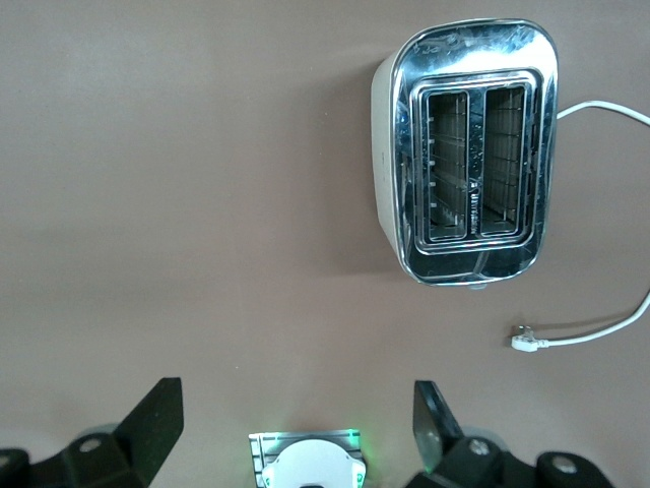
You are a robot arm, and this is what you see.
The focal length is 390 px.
In this picture, how far from the camera is the toaster @ [466, 153]? Give it in m. Round it. Number only.

0.37

Using depth, how far is the toaster @ [466, 153] from pixel [151, 427]? Give it in m. Round it. Number only.

0.34

Calculate the distance from pixel [496, 83] to pixel [68, 255]. Give it in m. Round it. Number only.

0.60

Would you say pixel [545, 107] sits under 0.63 m away from the camera?

yes

What distance is pixel [68, 255] from the camera at? Give it in m. Round it. Number only.

0.58

Say which is more distant from the camera: pixel [496, 83] or pixel [184, 386].

pixel [184, 386]

depth of pixel [151, 427]
Give it in m. Round it. Number only.

0.12

